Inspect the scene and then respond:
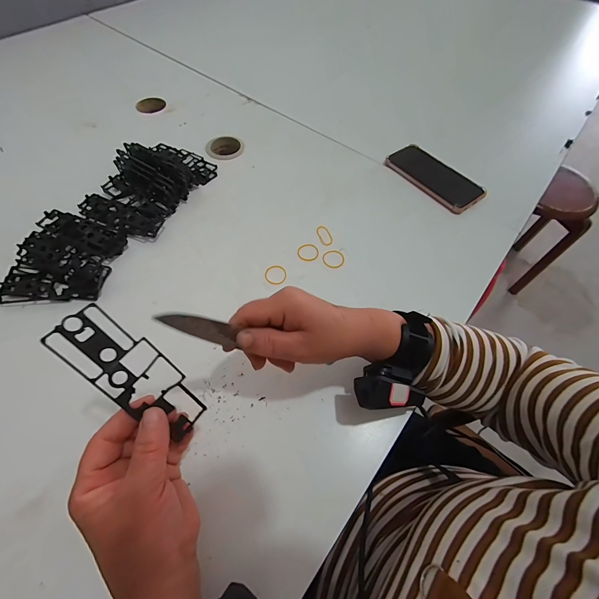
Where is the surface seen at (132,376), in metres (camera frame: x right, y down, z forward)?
(-0.122, 0.056, 0.215)

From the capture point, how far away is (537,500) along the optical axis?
0.694 feet

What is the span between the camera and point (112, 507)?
0.183 metres

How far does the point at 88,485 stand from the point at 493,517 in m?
0.290

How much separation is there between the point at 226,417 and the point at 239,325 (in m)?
0.128

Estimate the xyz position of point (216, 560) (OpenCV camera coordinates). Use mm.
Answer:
(-69, 218, 246)

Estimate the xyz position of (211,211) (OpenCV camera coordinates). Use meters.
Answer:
(-0.138, -0.138, 0.461)

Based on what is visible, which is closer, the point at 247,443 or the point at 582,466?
the point at 582,466

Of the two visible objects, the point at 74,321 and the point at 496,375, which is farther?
the point at 496,375

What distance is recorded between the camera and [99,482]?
0.645 ft

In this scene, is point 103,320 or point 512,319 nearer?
point 103,320

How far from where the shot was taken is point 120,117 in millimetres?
582

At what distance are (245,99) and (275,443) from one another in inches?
25.98

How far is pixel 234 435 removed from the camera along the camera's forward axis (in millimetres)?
301

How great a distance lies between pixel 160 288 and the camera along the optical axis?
0.387 metres

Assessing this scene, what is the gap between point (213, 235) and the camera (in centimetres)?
43.8

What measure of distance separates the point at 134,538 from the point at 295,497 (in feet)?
0.471

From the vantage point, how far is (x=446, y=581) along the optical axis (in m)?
0.205

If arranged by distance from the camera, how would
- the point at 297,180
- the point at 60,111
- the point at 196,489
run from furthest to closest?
the point at 60,111 > the point at 297,180 > the point at 196,489

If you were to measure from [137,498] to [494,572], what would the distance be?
23.8 cm

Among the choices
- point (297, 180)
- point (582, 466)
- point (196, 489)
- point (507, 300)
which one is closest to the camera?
point (582, 466)

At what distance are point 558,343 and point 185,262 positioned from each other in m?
1.605

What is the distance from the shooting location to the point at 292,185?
1.611ft
